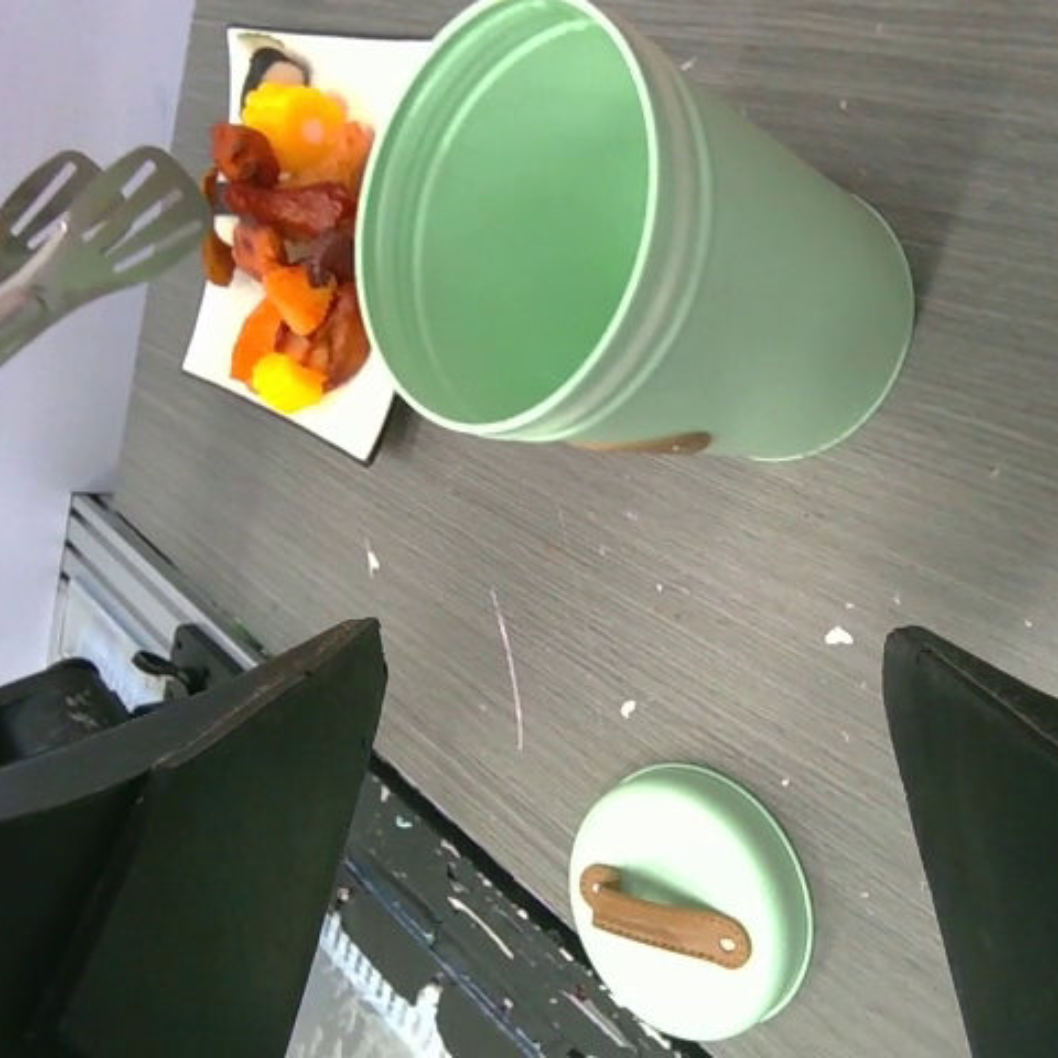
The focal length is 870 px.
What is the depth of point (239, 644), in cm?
57.6
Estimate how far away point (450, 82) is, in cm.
22.9
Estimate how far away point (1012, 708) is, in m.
0.10
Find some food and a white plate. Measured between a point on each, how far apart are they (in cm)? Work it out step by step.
Food: pixel (289, 164), depth ≈ 45.7 cm
White plate: pixel (369, 71), depth ≈ 45.4 cm
Gap across the image ≈ 6.4 cm
Depth gap = 45.7 − 45.4 = 0.3 cm
Straight-line distance = √(gap across the image² + depth gap²) = √(6.4² + 0.3²) = 6.4 cm
